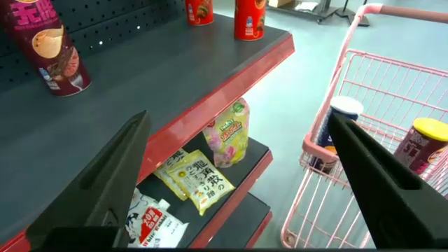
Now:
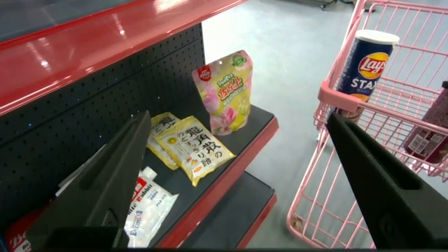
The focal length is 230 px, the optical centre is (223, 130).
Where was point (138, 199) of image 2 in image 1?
[156, 229]
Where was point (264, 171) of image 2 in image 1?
[261, 188]
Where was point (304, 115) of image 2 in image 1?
[299, 133]
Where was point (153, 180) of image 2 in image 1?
[167, 210]
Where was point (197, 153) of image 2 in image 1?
[203, 186]
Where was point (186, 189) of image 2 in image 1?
[194, 218]
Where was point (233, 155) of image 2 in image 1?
[233, 187]
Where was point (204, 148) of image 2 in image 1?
[208, 181]
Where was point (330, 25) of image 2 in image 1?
[325, 40]
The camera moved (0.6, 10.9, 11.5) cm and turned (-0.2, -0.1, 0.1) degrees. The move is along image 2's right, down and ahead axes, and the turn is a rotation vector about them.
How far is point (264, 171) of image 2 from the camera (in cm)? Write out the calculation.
In image 1: (261, 188)
Lens distortion: small
With the camera's turn undone = (261, 188) rotated by (0.2, 0.1, -0.1) degrees = (261, 187)
Shift in y = 187 - 171 = 16 px
Pixels from centre = 187 - 130 = 57 px
Depth = (focal length × move down - pixels from centre × move ahead) / shift = (230 × 10.9 - 57 × 11.5) / 16 = (2507 - 655.5) / 16 = 1851.5 / 16 = 115.7 cm
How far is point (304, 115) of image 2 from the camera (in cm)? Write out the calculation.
In image 1: (299, 133)
Lens distortion: small
With the camera's turn undone = (299, 133) rotated by (0.2, 0.1, -0.1) degrees = (299, 132)
Shift in y = 132 - 115 = 17 px
Pixels from centre = 132 - 130 = 2 px
Depth = (focal length × move down - pixels from centre × move ahead) / shift = (230 × 10.9 - 2 × 11.5) / 17 = (2507 - 23) / 17 = 2484 / 17 = 146.1 cm
